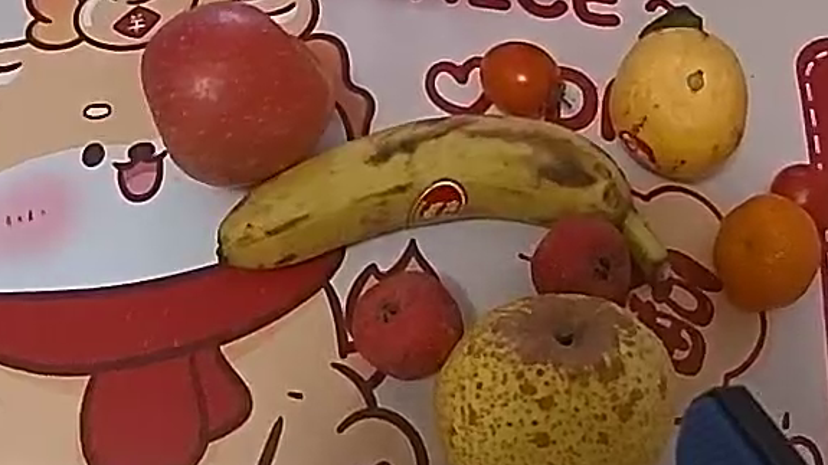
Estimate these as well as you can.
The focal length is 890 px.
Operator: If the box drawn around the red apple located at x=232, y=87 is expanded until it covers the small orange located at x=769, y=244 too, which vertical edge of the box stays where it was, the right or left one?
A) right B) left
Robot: B) left
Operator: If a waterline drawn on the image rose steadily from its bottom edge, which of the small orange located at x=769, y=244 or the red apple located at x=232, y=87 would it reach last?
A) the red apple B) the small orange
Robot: A) the red apple
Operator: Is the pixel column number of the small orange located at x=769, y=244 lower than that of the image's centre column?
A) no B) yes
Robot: A) no
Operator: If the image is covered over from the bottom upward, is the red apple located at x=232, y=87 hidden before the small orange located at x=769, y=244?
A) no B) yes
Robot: A) no
